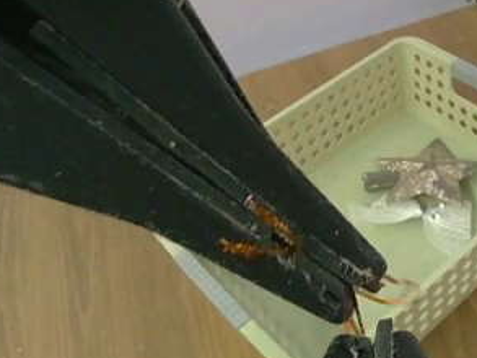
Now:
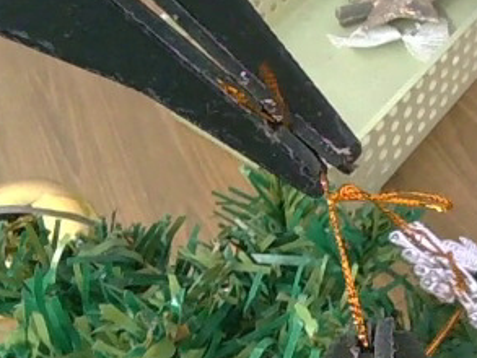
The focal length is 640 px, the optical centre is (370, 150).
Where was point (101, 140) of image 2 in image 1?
[114, 278]
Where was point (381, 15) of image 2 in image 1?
[406, 188]
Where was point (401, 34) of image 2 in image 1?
[422, 213]
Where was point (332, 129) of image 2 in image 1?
moved
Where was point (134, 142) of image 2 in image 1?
[144, 285]
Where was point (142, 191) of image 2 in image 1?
[141, 342]
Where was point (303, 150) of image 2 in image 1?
moved
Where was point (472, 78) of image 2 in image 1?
out of view
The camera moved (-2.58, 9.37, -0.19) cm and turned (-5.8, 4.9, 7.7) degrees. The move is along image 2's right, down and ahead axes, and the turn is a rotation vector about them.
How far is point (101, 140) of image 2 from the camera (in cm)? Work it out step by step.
In image 1: (114, 278)
Lens distortion: small
Without the rotation = (114, 278) rotated by (5.8, -4.9, -7.7) degrees = (69, 253)
Parallax in y = 253 − 140 = 113 px
Pixels from centre = 253 − 150 = 103 px
Depth = (focal length × move down − pixels from centre × move ahead) / parallax = (640 × 9.37 − 103 × (-0.19)) / 113 = (5996.8 − (-19.57)) / 113 = 6016.37 / 113 = 53.2 cm
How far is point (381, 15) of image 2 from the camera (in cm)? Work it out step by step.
In image 1: (406, 188)
Lens distortion: small
Without the rotation = (406, 188) rotated by (5.8, -4.9, -7.7) degrees = (352, 122)
Parallax in y = 122 − 15 = 107 px
Pixels from centre = 122 − 150 = -28 px
Depth = (focal length × move down − pixels from centre × move ahead) / parallax = (640 × 9.37 − (-28) × (-0.19)) / 107 = (5996.8 − 5.32) / 107 = 5991.48 / 107 = 56.0 cm
